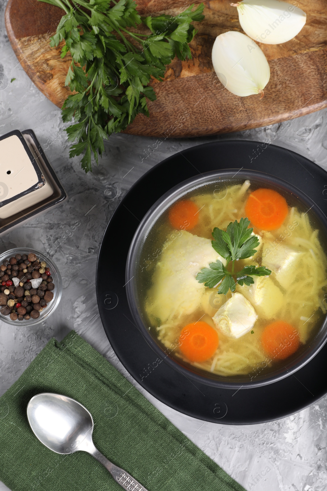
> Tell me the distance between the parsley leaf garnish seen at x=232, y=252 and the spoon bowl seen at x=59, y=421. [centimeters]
The Euclidean distance from the parsley leaf garnish seen at x=232, y=252 to the spoon bowl seen at x=59, y=421 measures 22.7 cm.
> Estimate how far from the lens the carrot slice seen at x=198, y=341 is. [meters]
The carrot slice seen at x=198, y=341 lies at roughly 0.389 m from the camera.
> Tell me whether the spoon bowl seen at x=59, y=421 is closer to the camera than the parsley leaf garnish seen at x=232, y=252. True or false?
False.
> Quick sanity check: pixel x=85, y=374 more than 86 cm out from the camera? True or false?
False.
